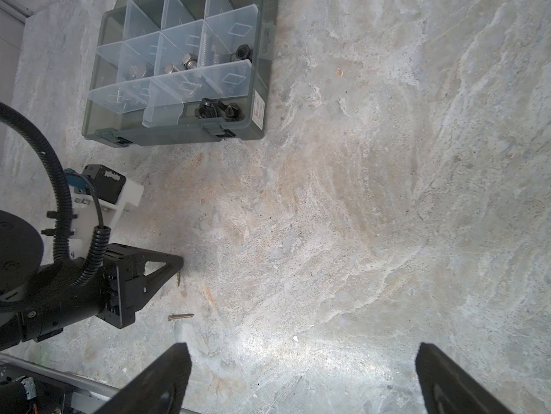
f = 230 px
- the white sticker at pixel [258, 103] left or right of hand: left
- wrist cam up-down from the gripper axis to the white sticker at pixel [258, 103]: up by 8.3 centimetres
